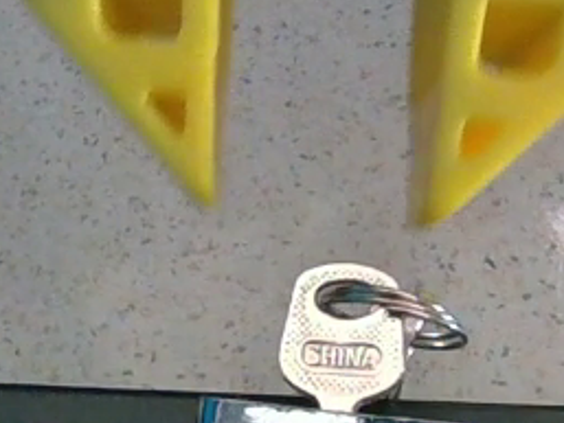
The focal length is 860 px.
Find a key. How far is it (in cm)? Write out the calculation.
Position in the image: (345, 364)
Edge pixels: (287, 324), (409, 352)
Apparent size = √((409 - 287)² + (352 - 324)²) = 125 px
Actual size ≈ 1.4 cm
Distance = focal length × actual size / apparent size = 860 × 1.4 / 125 = 9.6 cm
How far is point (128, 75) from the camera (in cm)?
11.0
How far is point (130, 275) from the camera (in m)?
0.315
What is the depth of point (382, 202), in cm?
32.8
